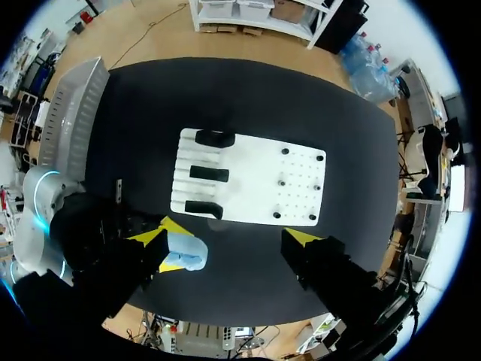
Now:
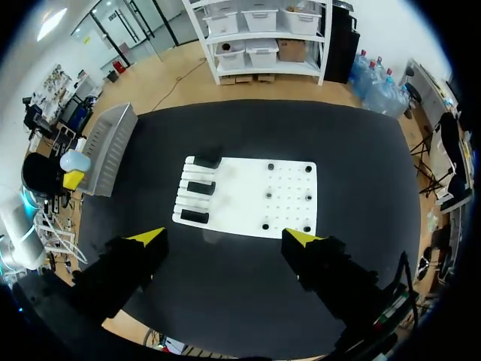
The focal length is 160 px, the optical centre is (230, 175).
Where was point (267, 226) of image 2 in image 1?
[277, 214]
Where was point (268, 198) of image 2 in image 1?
[280, 185]
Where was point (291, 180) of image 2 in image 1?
[303, 167]
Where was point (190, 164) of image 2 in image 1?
[187, 139]
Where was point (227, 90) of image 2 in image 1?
[207, 40]
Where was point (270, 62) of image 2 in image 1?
[261, 17]
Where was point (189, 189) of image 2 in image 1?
[192, 174]
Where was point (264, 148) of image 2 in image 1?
[276, 127]
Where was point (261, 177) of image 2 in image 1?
[274, 161]
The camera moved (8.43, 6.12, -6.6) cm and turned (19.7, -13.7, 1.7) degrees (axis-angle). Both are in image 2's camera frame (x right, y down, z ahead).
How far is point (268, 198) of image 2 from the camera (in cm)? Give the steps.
Same point in image 1: (280, 185)
Lens distortion: small
Without the rotation = (280, 185) rotated by (-19.7, 13.7, -1.7) degrees = (335, 247)
Shift in x = 335 − 268 = 67 px
Pixels from centre = 335 − 230 = 105 px
Depth = (focal length × move right − pixels from centre × move ahead) ÷ shift = (160 × 8.43 − 105 × (-6.6)) ÷ 67 = (1348.8 − (-693)) ÷ 67 = 2041.8 ÷ 67 = 30.5 cm
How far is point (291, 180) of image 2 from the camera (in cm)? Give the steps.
Same point in image 1: (303, 167)
Lens distortion: too large to triangulate
Estimated depth ≈ 30.2 cm
